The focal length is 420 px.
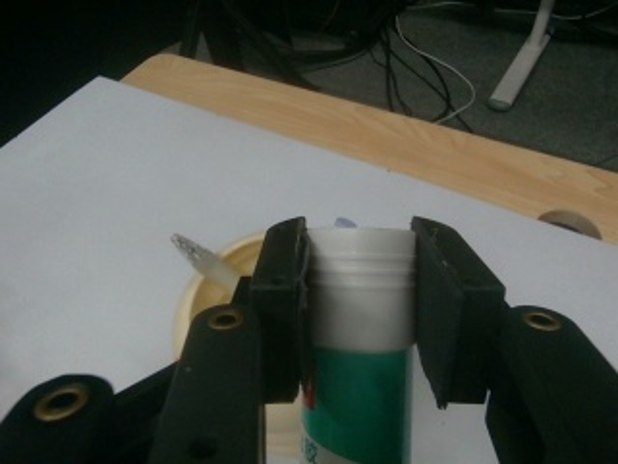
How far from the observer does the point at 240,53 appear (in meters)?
1.59

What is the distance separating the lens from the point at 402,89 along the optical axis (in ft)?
4.79

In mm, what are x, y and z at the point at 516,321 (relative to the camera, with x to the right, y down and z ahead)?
(34, 15, 68)

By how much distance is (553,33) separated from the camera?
1522mm

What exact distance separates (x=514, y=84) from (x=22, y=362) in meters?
1.47

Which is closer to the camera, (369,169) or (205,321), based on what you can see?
(205,321)

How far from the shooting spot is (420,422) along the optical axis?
0.817 feet

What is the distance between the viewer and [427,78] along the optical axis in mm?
1478

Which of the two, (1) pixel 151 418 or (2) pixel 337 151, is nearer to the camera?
(1) pixel 151 418

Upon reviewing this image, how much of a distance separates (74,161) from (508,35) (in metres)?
1.65

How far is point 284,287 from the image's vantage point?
2.87 inches

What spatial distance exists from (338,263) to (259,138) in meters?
0.35

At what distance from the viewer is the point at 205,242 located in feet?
1.15

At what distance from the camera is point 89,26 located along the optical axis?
2.696 feet

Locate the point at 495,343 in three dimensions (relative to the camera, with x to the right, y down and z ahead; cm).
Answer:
(3.2, 1.9, 7.0)

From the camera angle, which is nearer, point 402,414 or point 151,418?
point 151,418

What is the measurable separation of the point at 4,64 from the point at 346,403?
2.767 feet

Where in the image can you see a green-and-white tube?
(358, 385)
